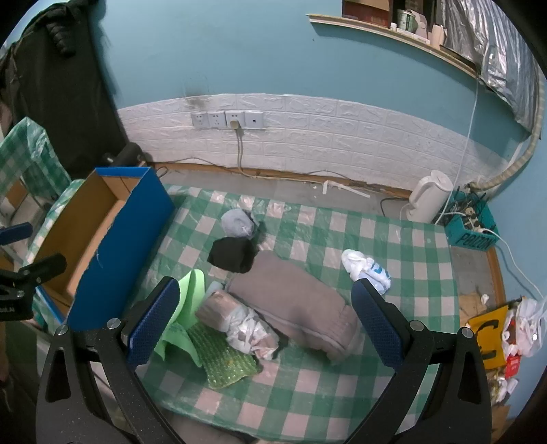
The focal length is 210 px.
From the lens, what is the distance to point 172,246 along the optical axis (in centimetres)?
35.7

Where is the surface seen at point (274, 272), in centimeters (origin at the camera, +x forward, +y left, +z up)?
(31.0, -1.5, -7.7)

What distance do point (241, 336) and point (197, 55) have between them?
2.952 ft

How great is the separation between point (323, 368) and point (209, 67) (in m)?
0.954

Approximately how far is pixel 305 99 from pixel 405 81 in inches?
15.72

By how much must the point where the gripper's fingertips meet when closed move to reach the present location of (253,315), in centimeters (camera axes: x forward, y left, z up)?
(13.2, 1.5, -8.9)

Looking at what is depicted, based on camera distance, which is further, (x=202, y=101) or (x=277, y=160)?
(x=277, y=160)

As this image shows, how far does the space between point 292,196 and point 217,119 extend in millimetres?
484

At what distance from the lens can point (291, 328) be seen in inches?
10.05

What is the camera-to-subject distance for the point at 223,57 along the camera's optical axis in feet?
1.977

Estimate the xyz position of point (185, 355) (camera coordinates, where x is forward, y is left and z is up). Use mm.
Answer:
(252, 117, -199)

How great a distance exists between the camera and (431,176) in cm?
63.8

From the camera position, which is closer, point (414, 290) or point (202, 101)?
point (414, 290)

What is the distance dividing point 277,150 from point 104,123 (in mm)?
942

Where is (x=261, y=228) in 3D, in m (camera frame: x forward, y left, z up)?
(0.387, 0.006, -0.014)

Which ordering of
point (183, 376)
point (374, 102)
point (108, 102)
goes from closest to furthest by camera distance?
1. point (183, 376)
2. point (374, 102)
3. point (108, 102)

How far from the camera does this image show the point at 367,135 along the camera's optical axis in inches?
28.92

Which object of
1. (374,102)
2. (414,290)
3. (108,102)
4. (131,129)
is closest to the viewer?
(414,290)

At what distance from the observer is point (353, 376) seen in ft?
0.742

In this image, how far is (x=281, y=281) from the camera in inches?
11.67

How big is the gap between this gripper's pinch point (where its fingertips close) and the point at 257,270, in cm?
19.5

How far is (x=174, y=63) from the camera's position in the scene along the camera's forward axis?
0.631 m

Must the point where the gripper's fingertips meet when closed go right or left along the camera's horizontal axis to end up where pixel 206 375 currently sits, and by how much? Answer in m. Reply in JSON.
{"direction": "left", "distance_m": 0.083}

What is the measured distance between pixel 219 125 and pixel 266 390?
945 millimetres

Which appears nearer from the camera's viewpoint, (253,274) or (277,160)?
(253,274)

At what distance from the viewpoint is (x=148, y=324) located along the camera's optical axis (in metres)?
0.069

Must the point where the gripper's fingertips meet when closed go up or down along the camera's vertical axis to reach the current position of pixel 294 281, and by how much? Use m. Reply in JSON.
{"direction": "down", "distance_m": 0.050}
